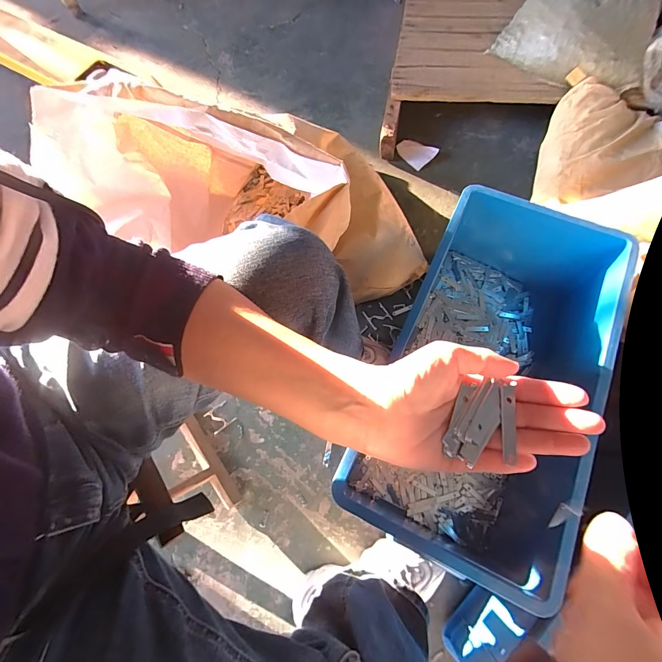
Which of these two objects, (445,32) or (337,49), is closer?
(445,32)

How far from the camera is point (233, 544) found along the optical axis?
2.088 ft

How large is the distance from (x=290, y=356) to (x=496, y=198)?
23.87 inches

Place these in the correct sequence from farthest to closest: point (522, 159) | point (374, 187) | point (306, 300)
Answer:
point (522, 159) → point (374, 187) → point (306, 300)

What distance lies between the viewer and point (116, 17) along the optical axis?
4.292ft

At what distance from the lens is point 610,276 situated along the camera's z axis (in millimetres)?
591

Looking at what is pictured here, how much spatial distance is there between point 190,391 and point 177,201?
582 millimetres

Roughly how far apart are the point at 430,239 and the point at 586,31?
59.9 cm

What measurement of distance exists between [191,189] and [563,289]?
0.816 m

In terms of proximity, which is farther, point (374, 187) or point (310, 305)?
point (374, 187)

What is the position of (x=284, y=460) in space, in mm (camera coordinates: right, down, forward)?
(-92, 254, 687)

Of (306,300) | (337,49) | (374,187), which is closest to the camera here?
(306,300)

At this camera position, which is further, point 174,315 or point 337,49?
point 337,49

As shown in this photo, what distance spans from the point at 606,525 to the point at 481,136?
3.635ft

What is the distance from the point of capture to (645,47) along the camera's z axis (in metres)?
0.818

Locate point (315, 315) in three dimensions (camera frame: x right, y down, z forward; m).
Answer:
(-0.013, -0.014, 0.305)

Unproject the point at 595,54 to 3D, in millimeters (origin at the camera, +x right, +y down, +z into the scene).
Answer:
(632, -661, 835)

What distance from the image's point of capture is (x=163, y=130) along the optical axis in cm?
66.0

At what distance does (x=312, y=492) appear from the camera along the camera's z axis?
26.06 inches

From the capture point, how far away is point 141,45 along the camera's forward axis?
1.193 meters

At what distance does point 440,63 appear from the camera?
99.8 centimetres

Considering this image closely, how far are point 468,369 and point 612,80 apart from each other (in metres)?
1.063

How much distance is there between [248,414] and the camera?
72.4 cm
